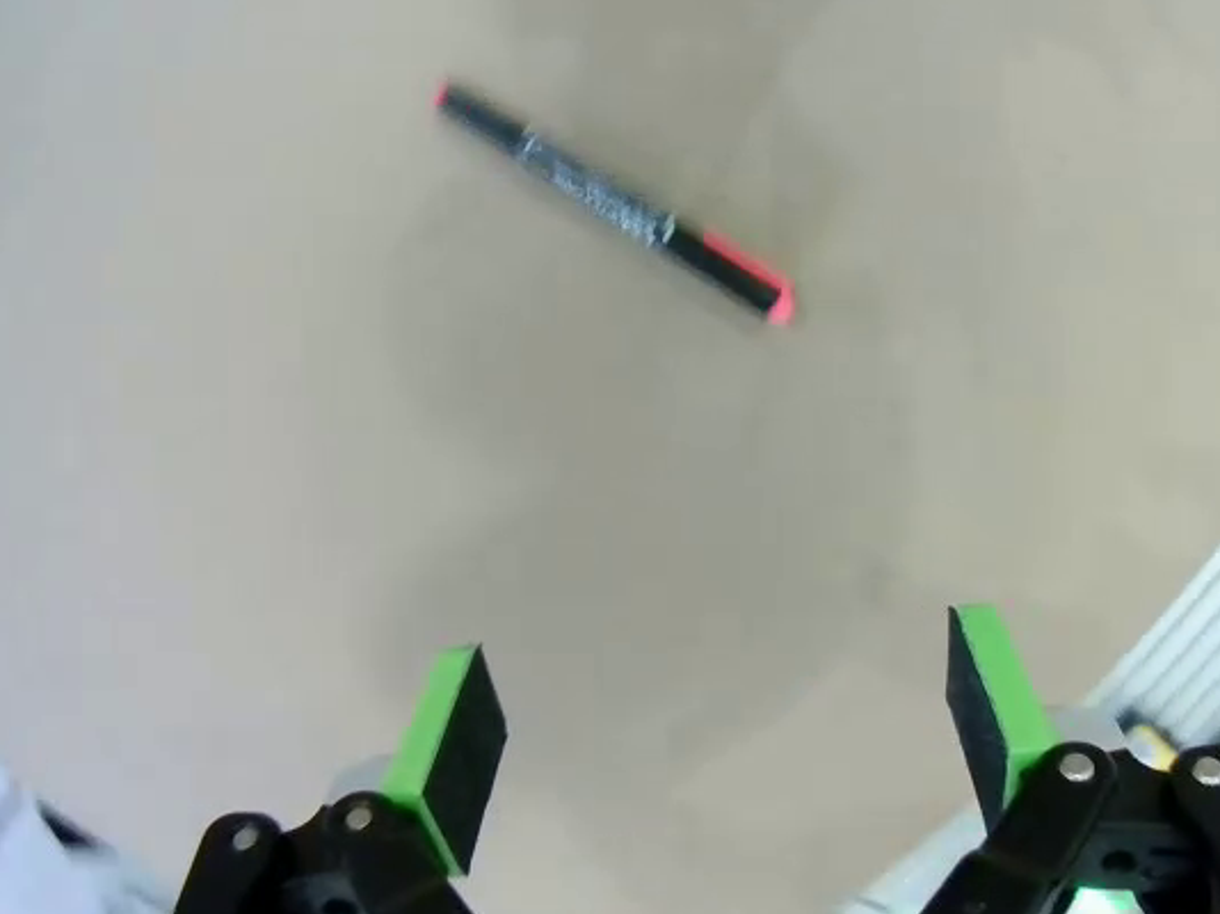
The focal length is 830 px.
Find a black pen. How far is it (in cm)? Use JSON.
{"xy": [654, 227], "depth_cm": 26.1}
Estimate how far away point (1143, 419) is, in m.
0.305
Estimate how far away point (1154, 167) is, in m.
0.268
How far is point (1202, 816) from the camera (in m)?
0.079
